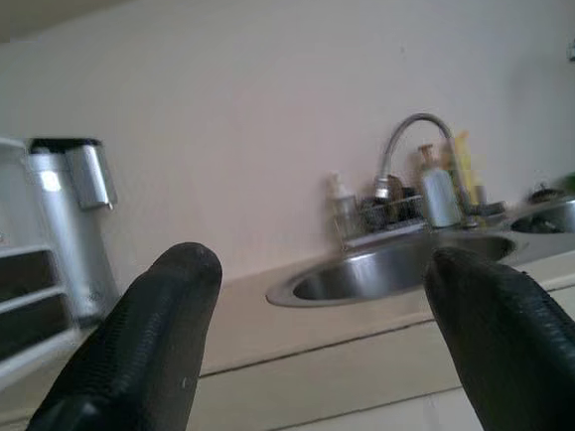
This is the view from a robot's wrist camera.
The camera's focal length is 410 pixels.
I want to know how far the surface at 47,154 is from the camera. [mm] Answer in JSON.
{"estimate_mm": 862}
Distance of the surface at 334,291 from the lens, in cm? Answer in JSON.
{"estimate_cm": 81.2}
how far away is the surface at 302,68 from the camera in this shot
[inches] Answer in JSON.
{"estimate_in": 37.0}
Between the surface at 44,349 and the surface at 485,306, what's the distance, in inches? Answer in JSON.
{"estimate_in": 32.6}
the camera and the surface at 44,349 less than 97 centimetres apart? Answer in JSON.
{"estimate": true}
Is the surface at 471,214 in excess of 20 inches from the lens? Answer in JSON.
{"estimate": true}
